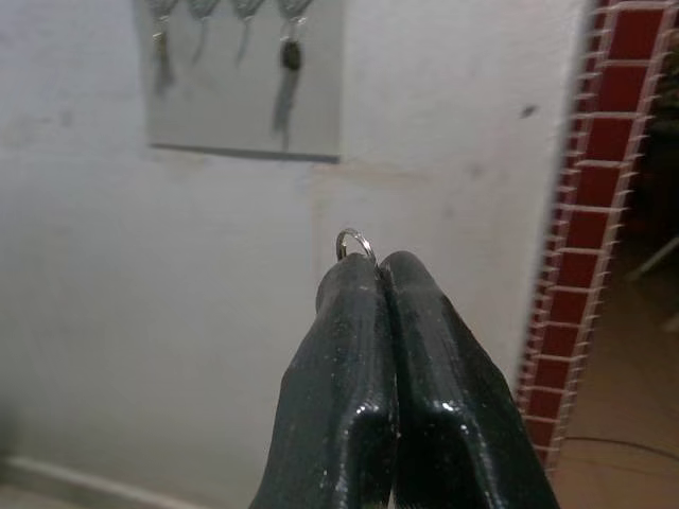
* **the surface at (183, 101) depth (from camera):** 56 cm
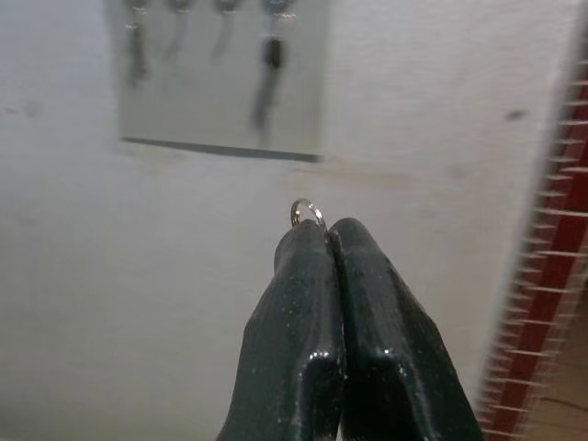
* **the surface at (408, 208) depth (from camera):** 43 cm
